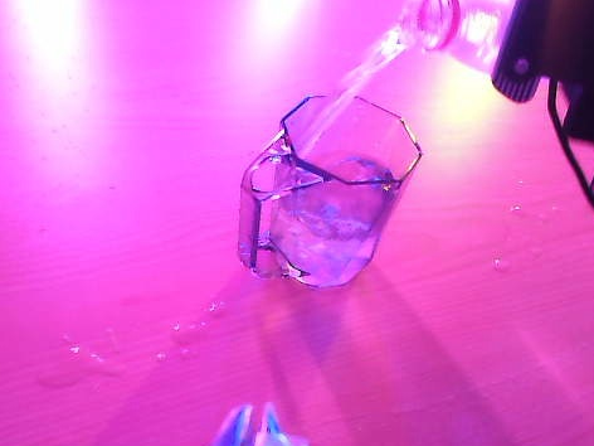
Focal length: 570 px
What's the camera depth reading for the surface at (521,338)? 37.2 cm.
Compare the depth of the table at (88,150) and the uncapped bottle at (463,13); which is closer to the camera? The uncapped bottle.
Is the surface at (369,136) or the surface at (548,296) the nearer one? The surface at (369,136).
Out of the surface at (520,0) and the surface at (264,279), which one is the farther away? The surface at (264,279).
